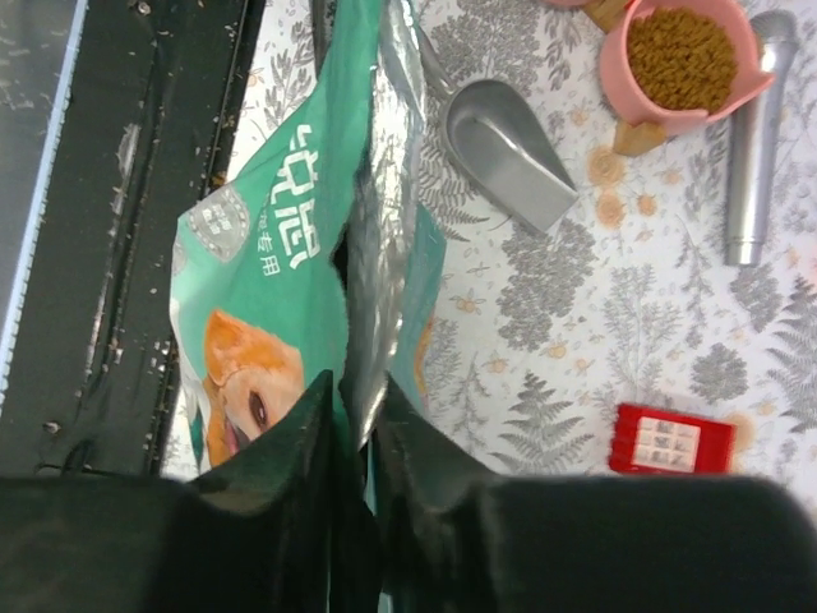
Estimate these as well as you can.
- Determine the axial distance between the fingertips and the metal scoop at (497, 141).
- 0.355 metres
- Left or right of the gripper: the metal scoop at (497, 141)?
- right
